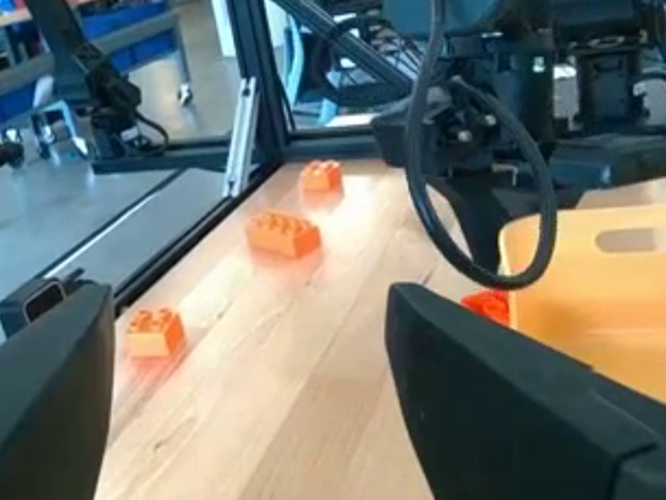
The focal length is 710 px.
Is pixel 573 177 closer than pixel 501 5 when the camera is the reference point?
No

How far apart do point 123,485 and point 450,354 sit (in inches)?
13.25

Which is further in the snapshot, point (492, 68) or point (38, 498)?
point (492, 68)

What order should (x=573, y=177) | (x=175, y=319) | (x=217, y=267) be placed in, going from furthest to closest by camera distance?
(x=217, y=267) > (x=175, y=319) > (x=573, y=177)

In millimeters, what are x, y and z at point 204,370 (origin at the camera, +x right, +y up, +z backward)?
(-88, -81, -476)

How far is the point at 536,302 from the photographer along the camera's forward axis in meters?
0.439

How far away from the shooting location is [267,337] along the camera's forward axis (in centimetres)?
50.7

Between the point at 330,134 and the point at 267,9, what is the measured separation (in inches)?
6.83

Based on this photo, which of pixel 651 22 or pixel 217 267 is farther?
pixel 651 22

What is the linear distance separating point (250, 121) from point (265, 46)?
0.303ft

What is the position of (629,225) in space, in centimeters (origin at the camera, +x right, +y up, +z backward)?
(15.6, 1.4, -41.4)

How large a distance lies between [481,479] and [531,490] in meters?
0.013

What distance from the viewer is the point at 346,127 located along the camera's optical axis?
894mm

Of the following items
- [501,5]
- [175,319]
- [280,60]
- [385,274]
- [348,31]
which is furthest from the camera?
[280,60]

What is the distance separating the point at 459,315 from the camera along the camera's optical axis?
0.315ft

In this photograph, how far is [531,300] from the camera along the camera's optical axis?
0.439 m

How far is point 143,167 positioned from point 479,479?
928 millimetres

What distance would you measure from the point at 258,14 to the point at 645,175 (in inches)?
21.48

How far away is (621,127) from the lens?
2.437 feet

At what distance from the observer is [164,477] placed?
385mm

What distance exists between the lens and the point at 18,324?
1.596ft

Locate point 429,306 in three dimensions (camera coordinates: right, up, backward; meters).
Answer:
(0.013, -0.008, -0.103)

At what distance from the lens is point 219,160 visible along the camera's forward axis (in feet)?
3.021
